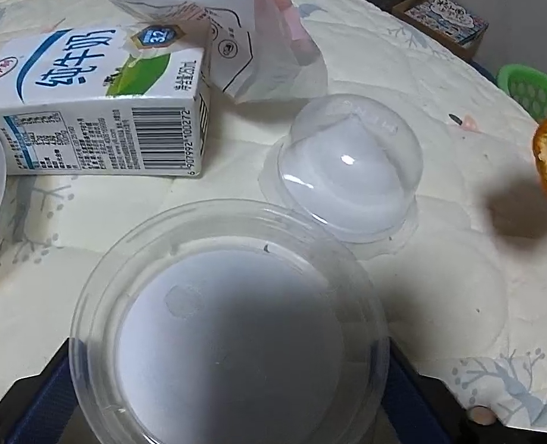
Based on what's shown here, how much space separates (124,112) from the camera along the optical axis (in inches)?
4.53

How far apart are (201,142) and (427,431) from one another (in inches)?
4.92

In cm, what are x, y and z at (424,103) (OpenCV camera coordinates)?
(9.3, -7.2, 20.3)

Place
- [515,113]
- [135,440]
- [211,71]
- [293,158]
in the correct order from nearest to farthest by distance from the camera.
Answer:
[135,440] → [211,71] → [293,158] → [515,113]

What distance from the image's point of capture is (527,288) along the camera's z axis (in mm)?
143

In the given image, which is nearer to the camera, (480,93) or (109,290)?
(109,290)

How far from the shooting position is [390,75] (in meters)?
0.214

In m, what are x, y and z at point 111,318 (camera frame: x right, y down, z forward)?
(-0.054, 0.033, 0.112)

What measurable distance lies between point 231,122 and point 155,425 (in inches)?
5.26

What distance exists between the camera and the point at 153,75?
119mm

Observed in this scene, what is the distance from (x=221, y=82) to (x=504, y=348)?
0.162 m

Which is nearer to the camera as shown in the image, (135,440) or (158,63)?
(135,440)

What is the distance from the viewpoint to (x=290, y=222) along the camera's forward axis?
13.5 centimetres

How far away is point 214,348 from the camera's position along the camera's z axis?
0.370 feet

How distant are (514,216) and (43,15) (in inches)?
14.60

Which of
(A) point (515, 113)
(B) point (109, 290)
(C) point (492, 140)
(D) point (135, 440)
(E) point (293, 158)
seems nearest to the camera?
(D) point (135, 440)

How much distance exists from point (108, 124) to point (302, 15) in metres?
0.192

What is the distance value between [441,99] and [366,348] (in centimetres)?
17.1

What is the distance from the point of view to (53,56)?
12.6 centimetres

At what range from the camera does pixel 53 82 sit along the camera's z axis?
0.370 feet

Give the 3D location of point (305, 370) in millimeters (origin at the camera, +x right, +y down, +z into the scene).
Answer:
(11, 48, 112)

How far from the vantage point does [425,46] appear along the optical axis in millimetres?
245

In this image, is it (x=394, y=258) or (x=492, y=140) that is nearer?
(x=394, y=258)
